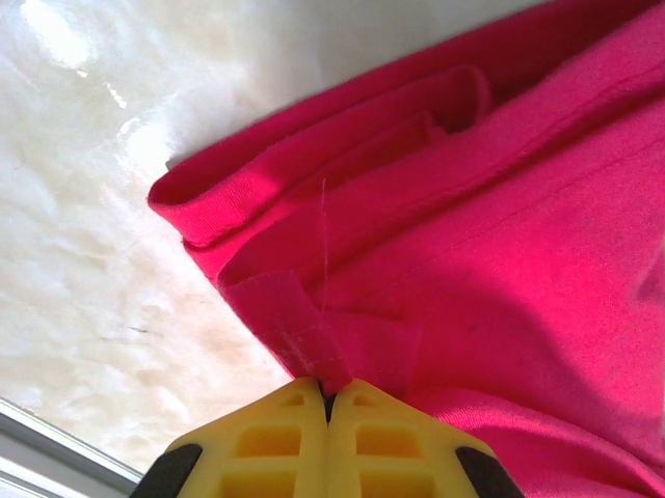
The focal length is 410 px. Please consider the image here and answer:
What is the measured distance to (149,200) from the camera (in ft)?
0.384

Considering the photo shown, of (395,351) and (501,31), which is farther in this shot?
(395,351)

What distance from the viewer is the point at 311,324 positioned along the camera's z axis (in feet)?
0.275

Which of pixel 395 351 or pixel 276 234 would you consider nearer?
pixel 276 234

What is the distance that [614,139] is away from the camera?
0.114 m

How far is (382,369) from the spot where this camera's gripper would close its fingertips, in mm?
64

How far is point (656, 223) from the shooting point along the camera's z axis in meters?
0.131

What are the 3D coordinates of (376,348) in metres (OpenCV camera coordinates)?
(0.019, 0.035, 0.149)

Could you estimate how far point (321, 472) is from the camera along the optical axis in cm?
5.8

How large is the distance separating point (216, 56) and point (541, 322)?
0.470 ft

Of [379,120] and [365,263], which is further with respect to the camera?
[365,263]

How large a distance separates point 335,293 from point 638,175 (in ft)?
0.325

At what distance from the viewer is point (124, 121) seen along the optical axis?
10.7 cm

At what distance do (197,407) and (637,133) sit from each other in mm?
193

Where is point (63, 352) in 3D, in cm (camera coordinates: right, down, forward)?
(-10.2, 3.9, 15.8)

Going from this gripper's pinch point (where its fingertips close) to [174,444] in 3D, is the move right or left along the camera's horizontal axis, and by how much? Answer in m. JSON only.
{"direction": "left", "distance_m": 0.025}

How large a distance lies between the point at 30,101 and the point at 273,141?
62 mm

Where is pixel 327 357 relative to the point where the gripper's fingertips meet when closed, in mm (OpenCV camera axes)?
(0, -13, -10)

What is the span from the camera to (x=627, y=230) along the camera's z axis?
0.433 feet

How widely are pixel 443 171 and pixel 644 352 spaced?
0.129m

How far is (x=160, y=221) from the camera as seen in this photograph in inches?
4.96

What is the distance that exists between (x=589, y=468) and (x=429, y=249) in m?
0.152

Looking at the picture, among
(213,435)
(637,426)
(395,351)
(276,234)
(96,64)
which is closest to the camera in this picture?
(213,435)

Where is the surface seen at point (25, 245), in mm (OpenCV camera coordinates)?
(-95, -2, 128)

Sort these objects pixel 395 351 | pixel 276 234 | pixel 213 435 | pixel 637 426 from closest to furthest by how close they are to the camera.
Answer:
pixel 213 435 < pixel 276 234 < pixel 395 351 < pixel 637 426

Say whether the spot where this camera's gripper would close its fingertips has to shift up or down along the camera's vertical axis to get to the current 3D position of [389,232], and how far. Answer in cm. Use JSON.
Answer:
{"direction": "up", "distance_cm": 4.0}

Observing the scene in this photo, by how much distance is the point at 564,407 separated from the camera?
7.00 inches
